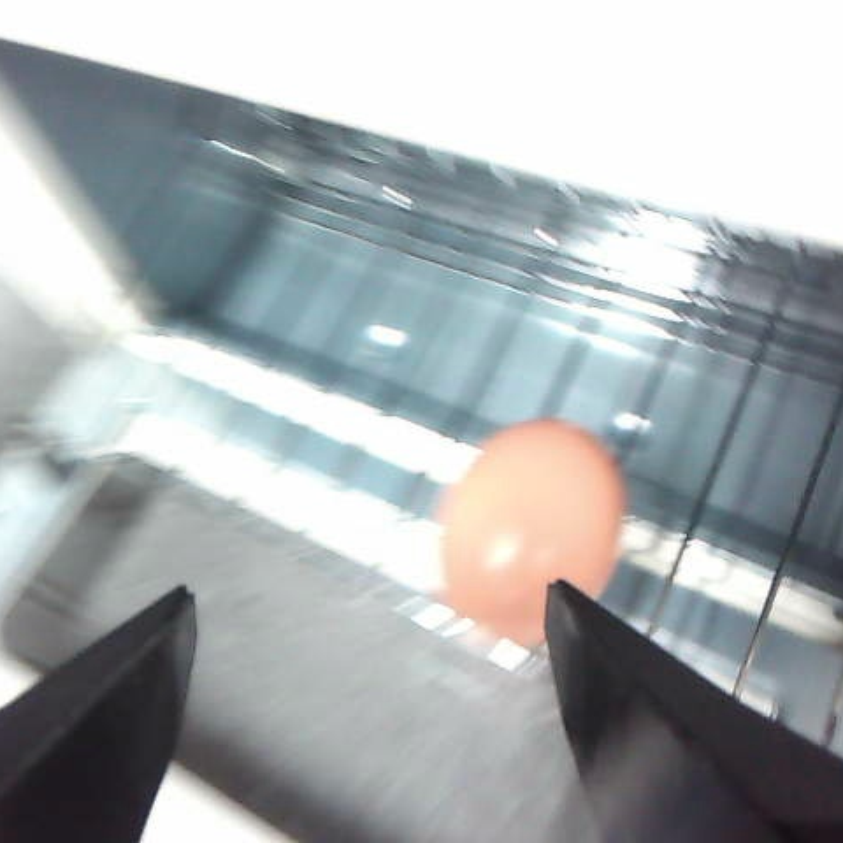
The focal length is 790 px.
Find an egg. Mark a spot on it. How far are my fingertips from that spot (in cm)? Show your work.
Where the fingertips would meet: pixel (375, 609), depth ≈ 12.3 cm
Egg: pixel (531, 527), depth ≈ 20.0 cm
Forward = object depth − fingertip depth = 20.0 − 12.3 = 7.7 cm
Right of the fingertips ≈ 4.0 cm
Down from the fingertips ≈ -0.2 cm
Straight-line distance = √(forward² + right² + down²) = √(7.7² + 4.0² + (-0.2)²) = 8.7 cm
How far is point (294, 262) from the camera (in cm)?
34.3
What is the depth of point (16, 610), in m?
0.314
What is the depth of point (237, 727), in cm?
27.8
